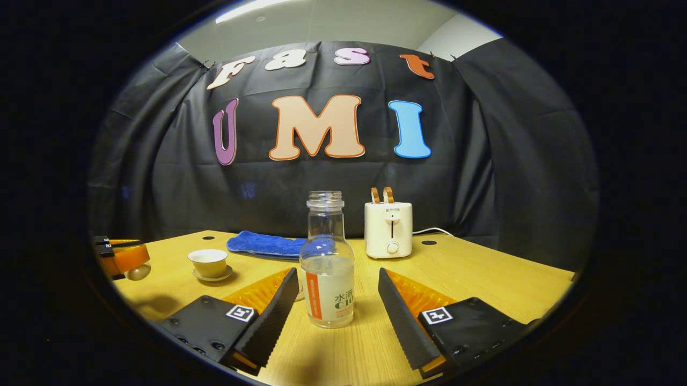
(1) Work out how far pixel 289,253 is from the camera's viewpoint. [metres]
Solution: Depth: 0.42 metres.
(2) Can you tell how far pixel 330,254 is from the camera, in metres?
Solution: Close to 0.16 metres.
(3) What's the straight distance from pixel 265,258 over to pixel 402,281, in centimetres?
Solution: About 43 centimetres apart.
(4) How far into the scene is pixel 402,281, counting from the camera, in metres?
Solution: Roughly 0.12 metres.
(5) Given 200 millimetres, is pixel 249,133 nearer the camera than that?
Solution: Nope
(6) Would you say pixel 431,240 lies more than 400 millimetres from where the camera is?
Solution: Yep
